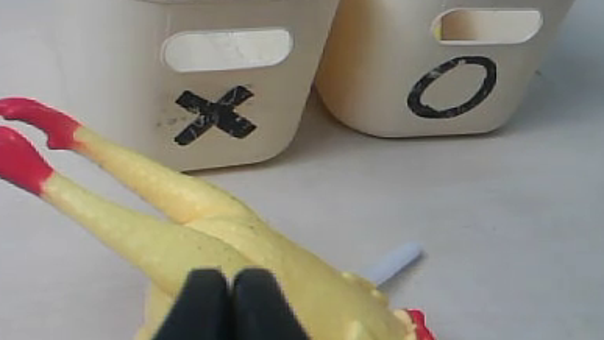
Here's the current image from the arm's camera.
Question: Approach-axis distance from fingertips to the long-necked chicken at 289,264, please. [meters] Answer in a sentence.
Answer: The approach depth from the fingertips to the long-necked chicken at 289,264 is about 0.18 m.

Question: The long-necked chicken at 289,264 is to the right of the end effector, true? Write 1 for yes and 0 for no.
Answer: 1

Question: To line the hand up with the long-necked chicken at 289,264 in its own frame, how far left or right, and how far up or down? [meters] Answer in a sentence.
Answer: Aligning the claw with the long-necked chicken at 289,264 in the gripper's frame takes 0.03 m to the right and 0.10 m down.

